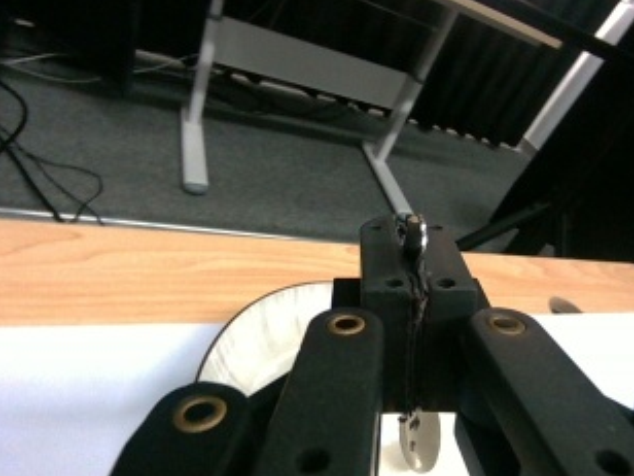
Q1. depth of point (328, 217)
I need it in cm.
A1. Along the camera's viewing axis, point (328, 217) is 148.9cm out.

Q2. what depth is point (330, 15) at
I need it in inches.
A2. The range from the camera to point (330, 15) is 68.2in.

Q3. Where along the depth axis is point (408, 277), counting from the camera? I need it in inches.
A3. The z-distance from the camera to point (408, 277) is 3.4in.

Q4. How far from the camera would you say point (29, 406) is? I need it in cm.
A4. The range from the camera to point (29, 406) is 20.0cm.

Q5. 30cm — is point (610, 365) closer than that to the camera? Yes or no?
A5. no

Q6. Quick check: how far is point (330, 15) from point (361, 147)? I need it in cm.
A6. As the crow flies, point (330, 15) to point (361, 147) is 53.7cm.

